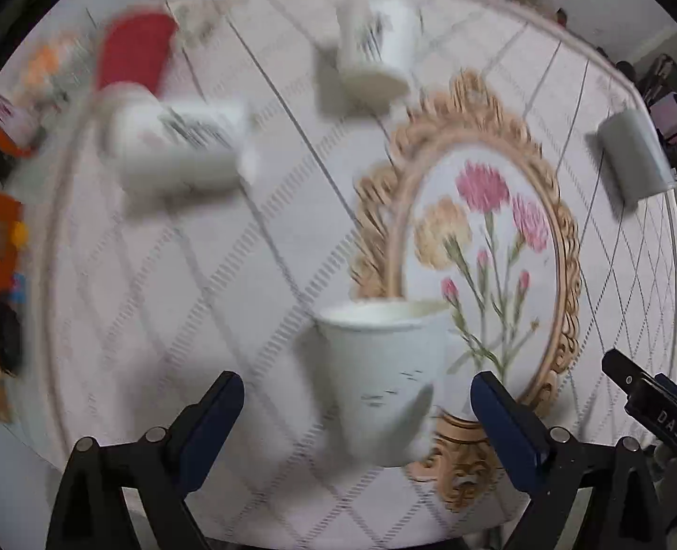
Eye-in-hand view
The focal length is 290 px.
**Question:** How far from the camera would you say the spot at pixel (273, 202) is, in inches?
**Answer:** The z-distance from the camera to the spot at pixel (273, 202) is 7.6 inches.

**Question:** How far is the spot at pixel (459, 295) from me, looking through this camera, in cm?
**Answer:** Seen from the camera, the spot at pixel (459, 295) lies at a depth of 18.9 centimetres.

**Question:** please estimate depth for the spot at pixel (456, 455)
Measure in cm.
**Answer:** The spot at pixel (456, 455) lies at roughly 17.7 centimetres from the camera.

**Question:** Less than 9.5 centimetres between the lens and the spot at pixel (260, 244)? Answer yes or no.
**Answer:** No

